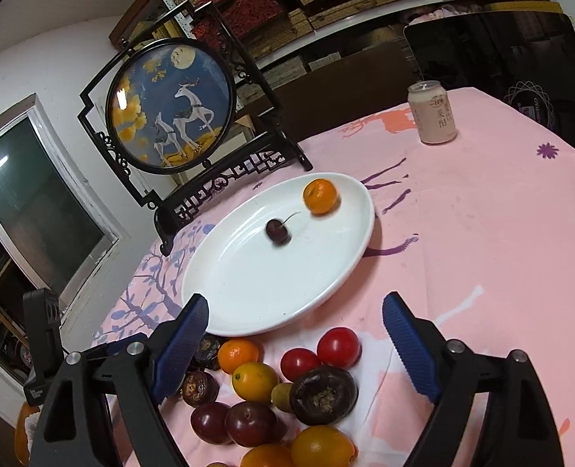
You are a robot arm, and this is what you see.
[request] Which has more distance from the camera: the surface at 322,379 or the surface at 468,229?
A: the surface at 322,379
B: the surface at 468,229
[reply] B
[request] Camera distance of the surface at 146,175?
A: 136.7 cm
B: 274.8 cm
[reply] A
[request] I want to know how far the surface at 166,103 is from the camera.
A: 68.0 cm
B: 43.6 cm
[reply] B
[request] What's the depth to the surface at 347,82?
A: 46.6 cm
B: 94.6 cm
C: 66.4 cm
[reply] B
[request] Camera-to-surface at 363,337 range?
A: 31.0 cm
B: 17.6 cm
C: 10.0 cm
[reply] B
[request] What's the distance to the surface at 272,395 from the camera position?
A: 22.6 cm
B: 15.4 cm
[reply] B
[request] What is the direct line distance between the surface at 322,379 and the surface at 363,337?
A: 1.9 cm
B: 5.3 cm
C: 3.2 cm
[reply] B
